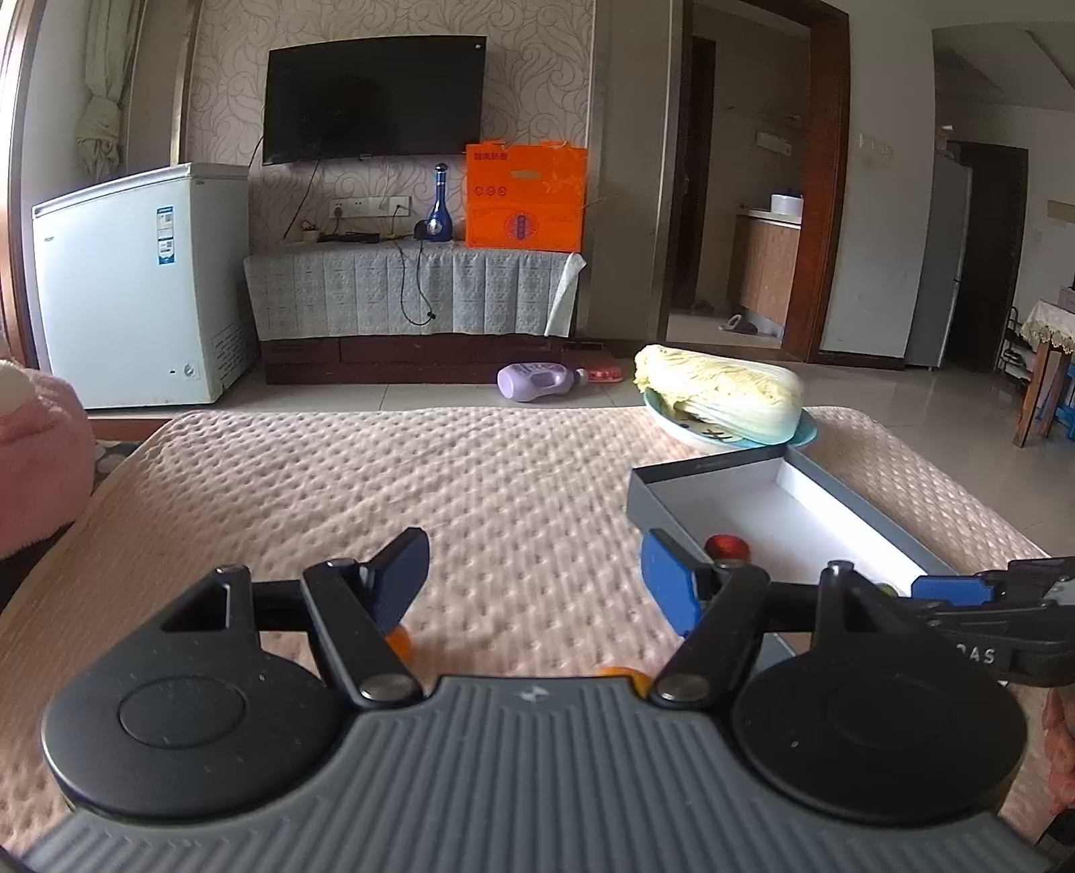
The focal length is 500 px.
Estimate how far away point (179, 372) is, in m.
1.45
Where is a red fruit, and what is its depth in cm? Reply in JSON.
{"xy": [722, 544], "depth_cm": 31.6}
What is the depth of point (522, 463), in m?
0.47
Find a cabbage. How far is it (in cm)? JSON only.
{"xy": [756, 401], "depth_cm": 48.8}
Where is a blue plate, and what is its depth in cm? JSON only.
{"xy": [707, 440], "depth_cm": 45.9}
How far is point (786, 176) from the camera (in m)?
3.19
